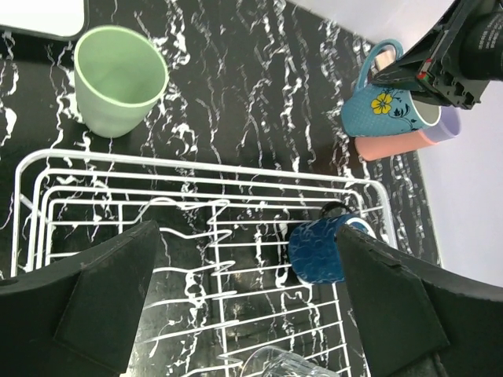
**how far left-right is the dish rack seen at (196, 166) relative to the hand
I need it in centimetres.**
It's 7.0 cm left.

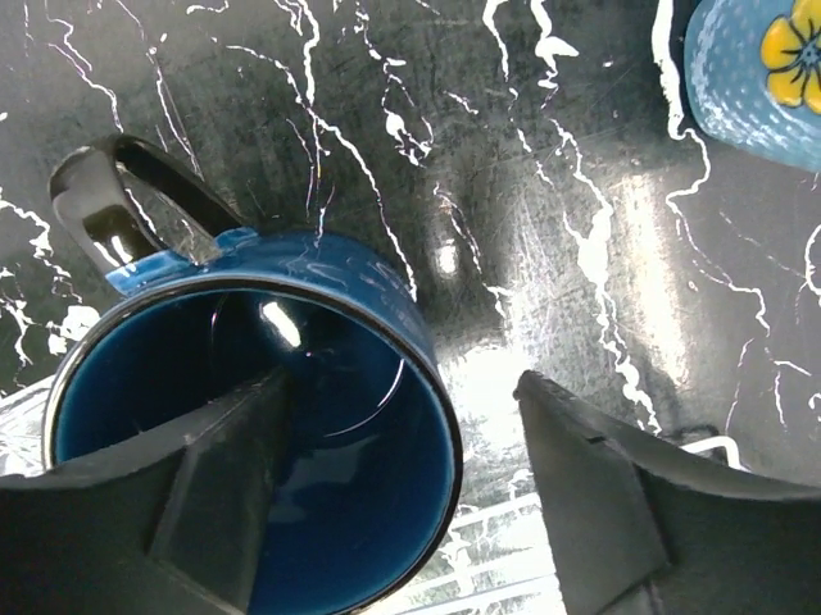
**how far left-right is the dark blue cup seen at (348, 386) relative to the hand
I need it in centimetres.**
It's 2.1 cm left.

